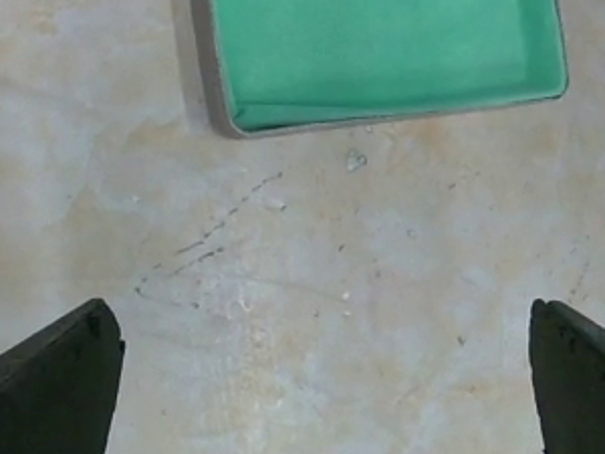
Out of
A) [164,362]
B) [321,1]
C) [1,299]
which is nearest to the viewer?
[1,299]

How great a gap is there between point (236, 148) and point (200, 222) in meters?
0.030

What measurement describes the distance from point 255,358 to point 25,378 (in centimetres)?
18.3

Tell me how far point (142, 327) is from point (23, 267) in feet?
0.143

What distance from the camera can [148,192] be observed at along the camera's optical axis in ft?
0.880

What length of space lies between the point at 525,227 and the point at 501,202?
0.017 metres

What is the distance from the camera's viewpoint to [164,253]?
10.65 inches

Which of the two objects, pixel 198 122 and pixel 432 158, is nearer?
pixel 198 122

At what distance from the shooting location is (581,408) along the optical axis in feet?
0.389

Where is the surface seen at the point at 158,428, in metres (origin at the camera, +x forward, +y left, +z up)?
(0.270, 0.049, -0.069)

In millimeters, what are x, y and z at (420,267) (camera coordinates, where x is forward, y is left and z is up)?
(320, -48, -16)

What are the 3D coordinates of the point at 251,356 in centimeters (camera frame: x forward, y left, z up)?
(28.5, 1.8, -4.6)

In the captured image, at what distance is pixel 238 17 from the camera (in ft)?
0.920

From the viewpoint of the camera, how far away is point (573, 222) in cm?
35.9

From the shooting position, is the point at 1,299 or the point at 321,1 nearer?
the point at 1,299

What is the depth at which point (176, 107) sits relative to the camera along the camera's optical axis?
0.895ft

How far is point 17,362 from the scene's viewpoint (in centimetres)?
11.3

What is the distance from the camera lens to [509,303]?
0.341 meters

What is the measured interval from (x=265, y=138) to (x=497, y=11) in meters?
0.125

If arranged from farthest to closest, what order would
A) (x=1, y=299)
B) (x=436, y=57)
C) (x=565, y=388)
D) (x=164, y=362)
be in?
(x=436, y=57) > (x=164, y=362) > (x=1, y=299) > (x=565, y=388)

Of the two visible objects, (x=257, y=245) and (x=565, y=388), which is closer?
(x=565, y=388)

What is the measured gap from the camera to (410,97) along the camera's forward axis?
1.031 ft
